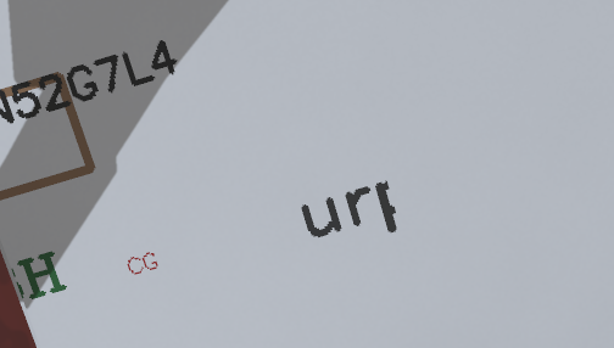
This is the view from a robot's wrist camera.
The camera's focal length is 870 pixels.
depth at the book @ column 384, row 145 - 14 centimetres.
the spot at column 582, row 303 depth value - 14 centimetres.
depth to the spot at column 148, row 107 - 14 centimetres.
distance from camera to the spot at column 268, row 263 - 14 centimetres.
measured depth of the spot at column 46, row 7 - 13 centimetres.
spatial distance the spot at column 148, row 107 to the book @ column 384, row 145 - 4 centimetres.
estimated 3D distance, the spot at column 413, row 228 to the spot at column 582, row 303 - 3 centimetres.
